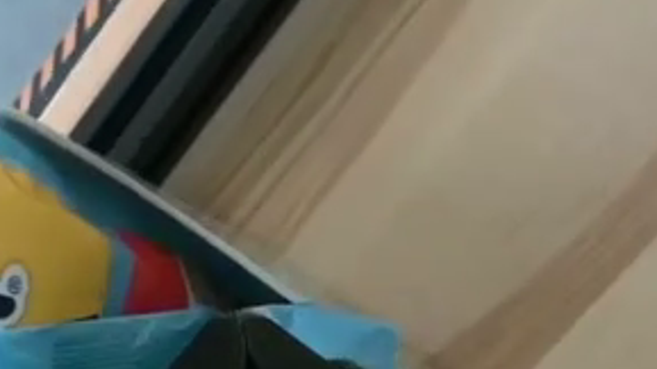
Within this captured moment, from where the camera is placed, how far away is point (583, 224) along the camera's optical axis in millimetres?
162

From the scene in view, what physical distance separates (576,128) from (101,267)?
0.338 ft

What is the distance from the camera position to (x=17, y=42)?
1.259 m

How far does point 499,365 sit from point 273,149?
70 millimetres

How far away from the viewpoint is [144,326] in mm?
103

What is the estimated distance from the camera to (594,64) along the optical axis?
16.7 centimetres

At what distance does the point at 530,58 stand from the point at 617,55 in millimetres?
16

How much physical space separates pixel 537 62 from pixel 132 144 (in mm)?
95

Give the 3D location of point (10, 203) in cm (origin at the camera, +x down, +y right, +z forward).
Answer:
(0.3, -5.0, 10.9)

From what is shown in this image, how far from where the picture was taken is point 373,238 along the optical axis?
172mm

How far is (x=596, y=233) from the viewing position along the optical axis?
0.161 m

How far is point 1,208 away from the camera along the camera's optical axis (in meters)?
0.109

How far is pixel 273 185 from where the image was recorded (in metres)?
0.180

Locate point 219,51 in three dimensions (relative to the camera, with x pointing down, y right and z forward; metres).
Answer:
(-0.033, -0.027, 0.181)

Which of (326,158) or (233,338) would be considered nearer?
(233,338)

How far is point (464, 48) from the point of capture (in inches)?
6.86

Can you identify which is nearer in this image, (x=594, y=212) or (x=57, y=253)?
(x=57, y=253)

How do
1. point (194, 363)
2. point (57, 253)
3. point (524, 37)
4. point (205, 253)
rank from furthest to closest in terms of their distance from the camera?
point (524, 37) → point (205, 253) → point (57, 253) → point (194, 363)

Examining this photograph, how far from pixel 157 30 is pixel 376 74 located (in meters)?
0.054

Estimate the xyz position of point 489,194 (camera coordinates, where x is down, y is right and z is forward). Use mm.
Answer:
(2, 33, 168)

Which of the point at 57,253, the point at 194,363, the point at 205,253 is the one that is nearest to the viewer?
the point at 194,363

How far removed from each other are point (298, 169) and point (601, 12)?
0.071 metres
